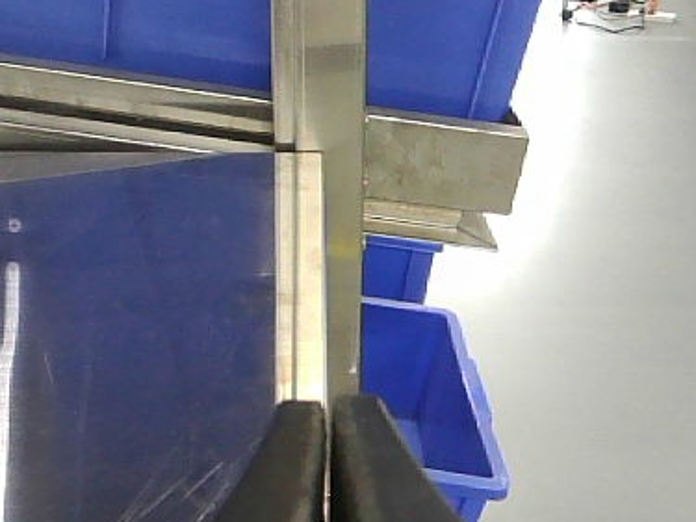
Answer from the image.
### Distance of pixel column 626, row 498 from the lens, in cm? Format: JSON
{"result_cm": 149.6}

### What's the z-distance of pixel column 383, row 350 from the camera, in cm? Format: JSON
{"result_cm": 136.1}

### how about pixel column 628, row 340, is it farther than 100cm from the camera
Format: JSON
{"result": true}

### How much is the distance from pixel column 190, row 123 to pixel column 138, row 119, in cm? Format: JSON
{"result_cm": 3.9}

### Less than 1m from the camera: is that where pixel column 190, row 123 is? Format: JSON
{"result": true}

